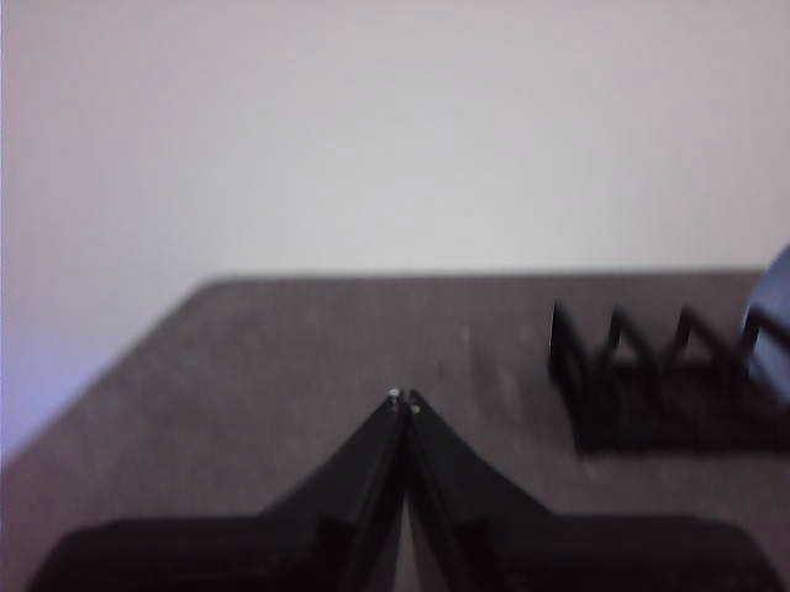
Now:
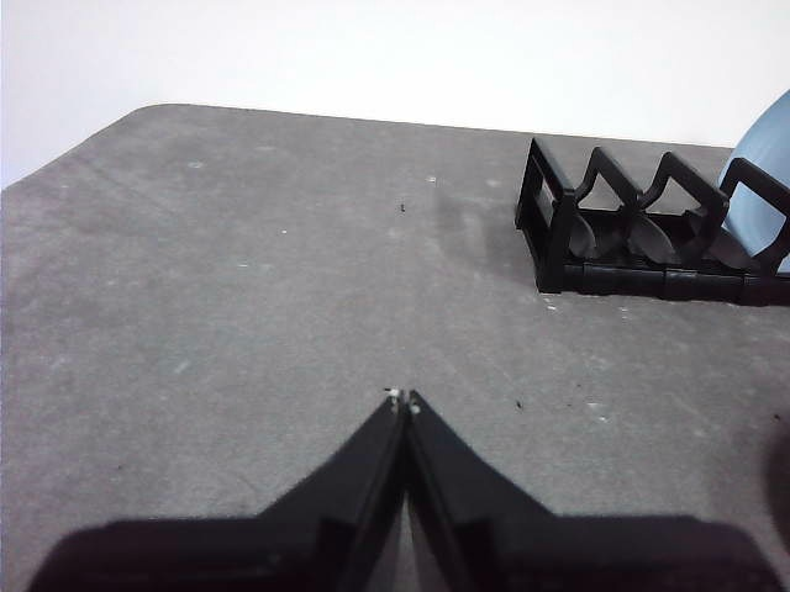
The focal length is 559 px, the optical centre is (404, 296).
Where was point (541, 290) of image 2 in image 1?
[579, 451]
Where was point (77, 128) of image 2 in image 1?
[147, 305]
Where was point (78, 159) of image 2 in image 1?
[150, 346]
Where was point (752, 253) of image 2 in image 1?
[783, 401]
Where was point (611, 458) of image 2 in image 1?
out of view
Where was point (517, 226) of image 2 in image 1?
[551, 382]
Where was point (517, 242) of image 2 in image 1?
[552, 399]
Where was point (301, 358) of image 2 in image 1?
hidden
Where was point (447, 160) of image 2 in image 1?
[479, 313]
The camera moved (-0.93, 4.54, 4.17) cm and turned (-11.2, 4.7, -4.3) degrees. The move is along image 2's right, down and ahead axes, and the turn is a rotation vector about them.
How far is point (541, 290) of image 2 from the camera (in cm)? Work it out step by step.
Same point in image 1: (579, 451)
Lens distortion: small
Corrected for the turn = (579, 451) rotated by (11.2, -4.7, 4.3) degrees = (517, 346)
Disparity in y = 346 - 290 = 56 px
Pixels from centre = 346 - 296 = 50 px
Depth = (focal length * move down - pixels from centre * move ahead) / disparity = (559 * 4.54 - 50 * 4.17) / 56 = (2537.86 - 208.5) / 56 = 2329.36 / 56 = 41.6 cm
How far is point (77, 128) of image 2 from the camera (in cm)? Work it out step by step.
Same point in image 1: (147, 305)
Lens distortion: small
Corrected for the turn = (147, 305) rotated by (11.2, -4.7, 4.3) degrees = (87, 170)
Disparity in y = 170 - 128 = 42 px
Pixels from centre = 170 - 296 = -126 px
Depth = (focal length * move down - pixels from centre * move ahead) / disparity = (559 * 4.54 - (-126) * 4.17) / 42 = (2537.86 - (-525.42)) / 42 = 3063.28 / 42 = 72.9 cm
